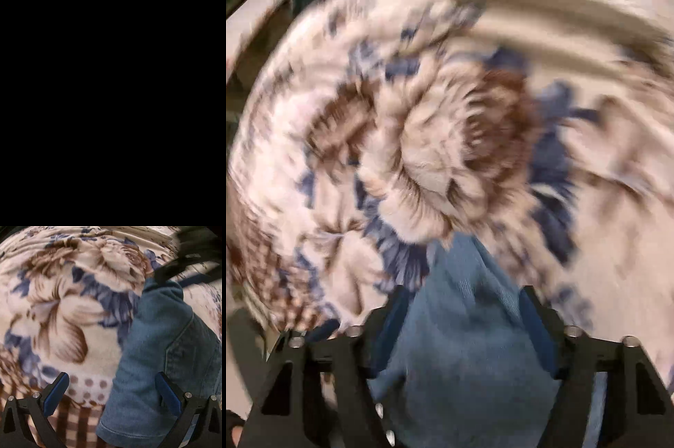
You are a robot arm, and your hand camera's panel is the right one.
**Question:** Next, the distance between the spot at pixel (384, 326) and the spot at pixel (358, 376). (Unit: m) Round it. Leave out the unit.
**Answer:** 0.03

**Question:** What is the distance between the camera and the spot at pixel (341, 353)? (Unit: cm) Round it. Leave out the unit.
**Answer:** 6

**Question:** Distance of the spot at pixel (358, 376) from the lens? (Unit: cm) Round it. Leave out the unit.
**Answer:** 5

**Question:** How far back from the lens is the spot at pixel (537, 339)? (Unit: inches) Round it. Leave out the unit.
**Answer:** 3

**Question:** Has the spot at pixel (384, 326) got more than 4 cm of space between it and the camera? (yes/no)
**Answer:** yes

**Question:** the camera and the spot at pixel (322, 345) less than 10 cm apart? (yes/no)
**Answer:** yes

